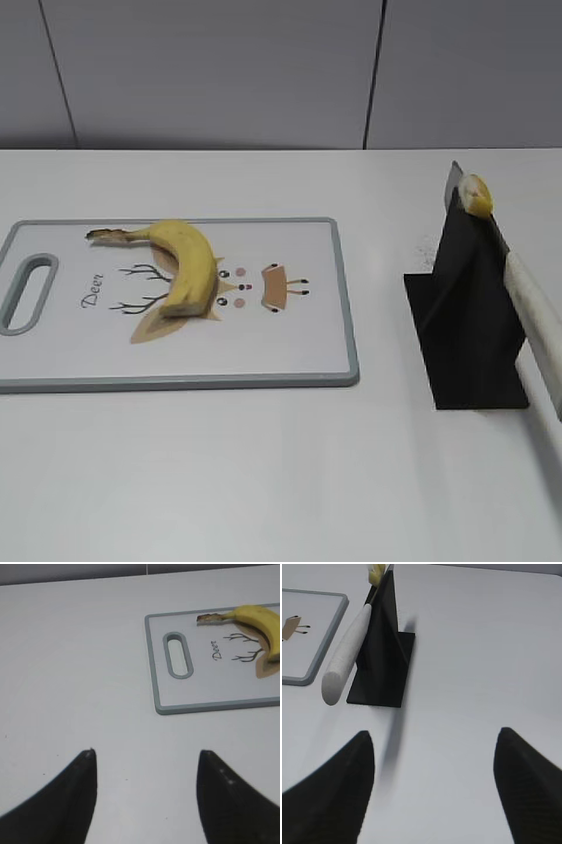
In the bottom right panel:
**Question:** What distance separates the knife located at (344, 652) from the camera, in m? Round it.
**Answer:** ~0.28 m

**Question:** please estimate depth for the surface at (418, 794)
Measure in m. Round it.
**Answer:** ~0.35 m

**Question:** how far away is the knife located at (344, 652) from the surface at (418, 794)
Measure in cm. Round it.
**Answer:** ~19 cm

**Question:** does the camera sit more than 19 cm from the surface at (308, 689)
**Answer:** yep

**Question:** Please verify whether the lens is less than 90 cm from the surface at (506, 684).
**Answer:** yep

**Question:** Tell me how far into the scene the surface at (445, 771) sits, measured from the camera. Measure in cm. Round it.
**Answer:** ~36 cm

